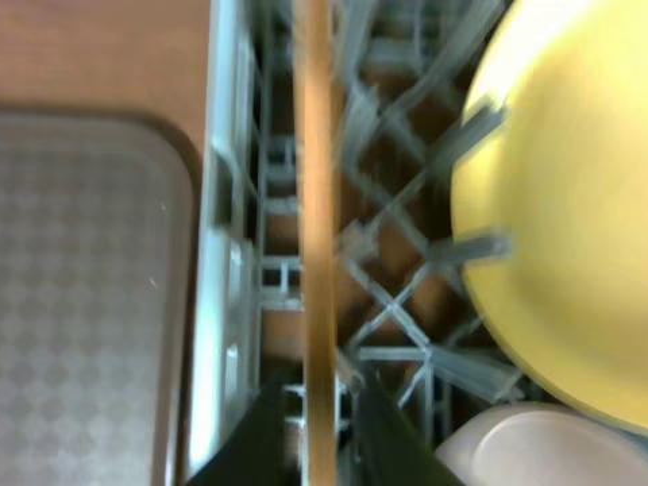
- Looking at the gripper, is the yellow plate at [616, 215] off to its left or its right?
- right
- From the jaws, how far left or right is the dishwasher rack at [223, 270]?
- left by 3.2 cm
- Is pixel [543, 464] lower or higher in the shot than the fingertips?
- lower
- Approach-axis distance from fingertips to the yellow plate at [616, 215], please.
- 9.4 cm
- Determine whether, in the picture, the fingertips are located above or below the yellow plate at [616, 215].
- below
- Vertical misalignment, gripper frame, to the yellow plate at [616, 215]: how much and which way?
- up by 0.7 cm
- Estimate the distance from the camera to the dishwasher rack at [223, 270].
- 15.5 cm
